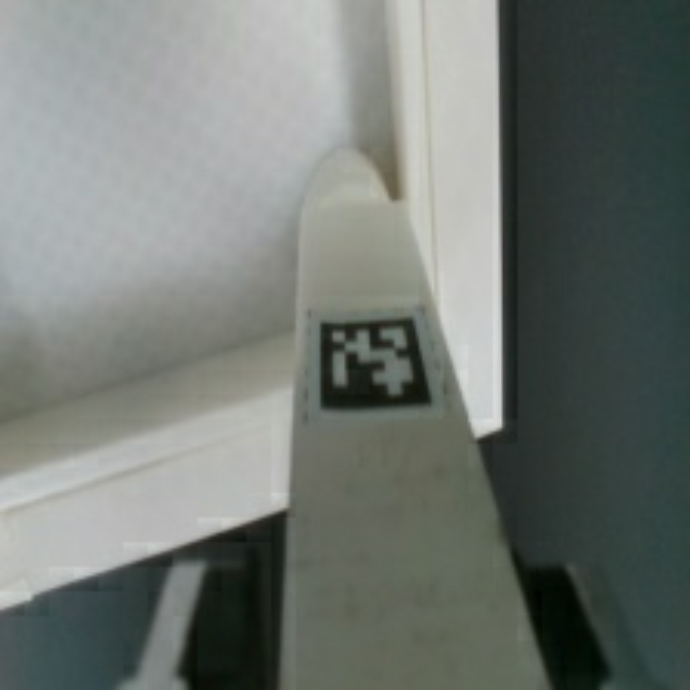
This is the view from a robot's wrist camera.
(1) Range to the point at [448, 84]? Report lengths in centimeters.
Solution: 14.3 cm, roughly.
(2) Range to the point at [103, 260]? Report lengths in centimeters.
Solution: 17.3 cm, roughly.
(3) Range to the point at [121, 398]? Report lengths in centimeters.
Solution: 17.9 cm, roughly.
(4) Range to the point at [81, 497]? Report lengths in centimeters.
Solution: 16.6 cm, roughly.
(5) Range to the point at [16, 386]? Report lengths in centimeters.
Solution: 18.2 cm, roughly.
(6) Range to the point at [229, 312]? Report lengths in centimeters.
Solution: 18.1 cm, roughly.
